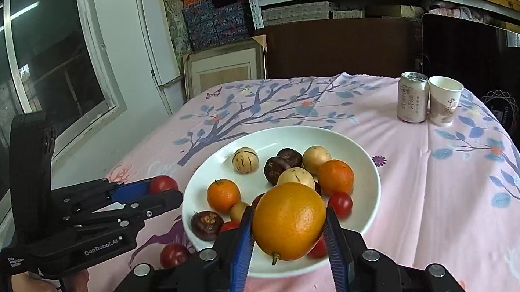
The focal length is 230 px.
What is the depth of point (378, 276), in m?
0.061
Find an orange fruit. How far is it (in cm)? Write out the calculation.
Pixel: (335, 174)
Edges: (334, 159), (337, 192)
Apparent span = √((337 − 334)² + (192 − 159)²) = 33 px
True span ≈ 4.0 cm
Distance from the camera = focal length × true span ÷ apparent span = 230 × 4.0 ÷ 33 = 27.9 cm
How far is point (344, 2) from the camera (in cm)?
104.8
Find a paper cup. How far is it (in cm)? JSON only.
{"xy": [445, 90], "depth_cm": 32.3}
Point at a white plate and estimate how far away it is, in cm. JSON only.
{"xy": [267, 143], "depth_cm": 37.8}
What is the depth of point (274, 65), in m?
1.251
